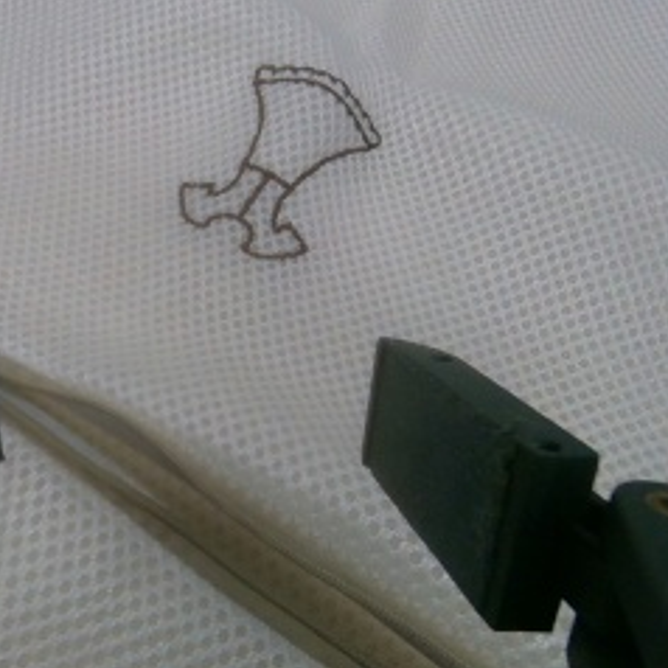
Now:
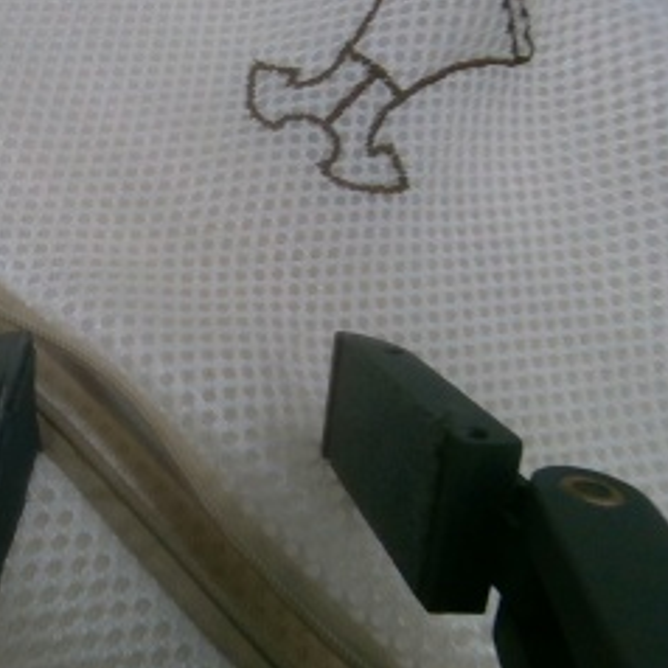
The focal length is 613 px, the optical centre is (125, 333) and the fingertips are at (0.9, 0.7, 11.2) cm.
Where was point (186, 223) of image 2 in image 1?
[152, 304]
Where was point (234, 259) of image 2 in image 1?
[191, 323]
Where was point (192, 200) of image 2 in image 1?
[153, 288]
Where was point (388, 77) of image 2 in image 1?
[278, 177]
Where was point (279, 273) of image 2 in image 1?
[226, 327]
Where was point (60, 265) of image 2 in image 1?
[56, 341]
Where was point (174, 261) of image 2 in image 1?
[148, 332]
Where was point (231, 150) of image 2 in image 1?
[176, 248]
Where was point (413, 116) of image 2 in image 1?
[301, 200]
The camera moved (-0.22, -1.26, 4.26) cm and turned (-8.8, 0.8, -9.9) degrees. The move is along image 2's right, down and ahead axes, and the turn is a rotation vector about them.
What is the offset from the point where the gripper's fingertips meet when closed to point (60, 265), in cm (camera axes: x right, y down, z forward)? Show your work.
Same point in image 1: (56, 341)
Lens distortion: small
With the camera's turn undone = (56, 341) rotated by (8.8, -0.8, 9.9) degrees = (54, 234)
Parallax in y = 234 - 265 = -31 px
Pixels from centre = 234 - 333 = -99 px
Depth = (focal length × move down - pixels from centre × move ahead) / parallax = (613 × (-1.26) - (-99) × 4.26) / (-31) = (-772.38 - (-421.74)) / (-31) = -350.64 / (-31) = 11.3 cm
Right of the camera = (x - centre x) × depth / focal length = (60 - 125) × 11.3 / 613 = -1.2 cm
Down from the camera = (y - centre y) × depth / focal length = (265 - 333) × 11.3 / 613 = -1.3 cm
From the fingertips = (right, down, depth) - fingertips = (-1.2, -1.3, 11.3) - (0.9, 0.7, 11.2) = (-2.1, -2.0, 0.1) cm
Between the fingers? maybe
